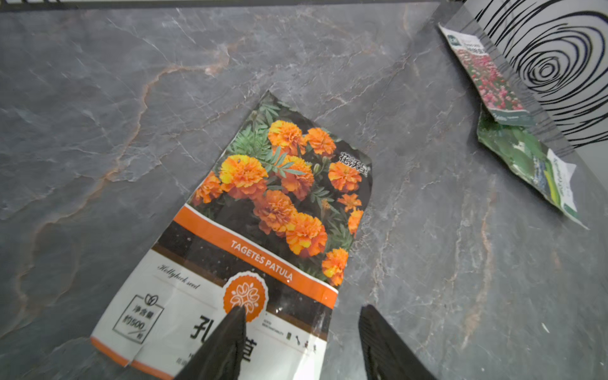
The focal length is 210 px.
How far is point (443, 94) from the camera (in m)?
0.27
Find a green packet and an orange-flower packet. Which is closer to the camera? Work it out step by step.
Green packet: at (526, 161), depth ≈ 27.9 cm
Orange-flower packet: at (279, 197), depth ≈ 14.8 cm
Comparison: 14.8 < 27.9
Closer to the camera: orange-flower packet
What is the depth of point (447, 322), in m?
0.16
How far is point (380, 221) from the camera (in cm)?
17.4
